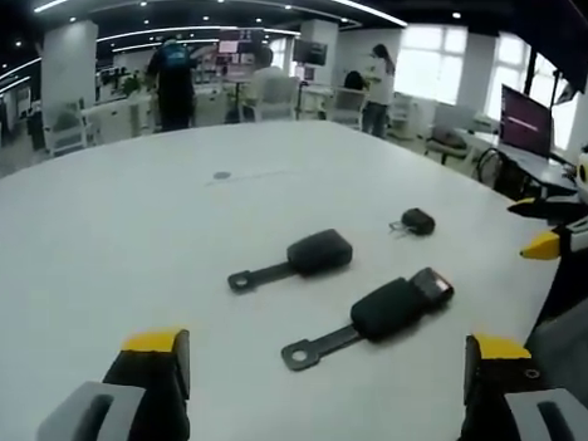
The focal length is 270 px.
Which has the larger depth value, pixel [439, 29] or pixel [204, 387]?
pixel [439, 29]
Check the photo: how much farther is pixel [245, 3] than pixel [224, 351] in m? Leave out the unit.
4.09
From where this photo was taken, how far away is pixel [503, 29] in m? Leave out the unit.
2.71
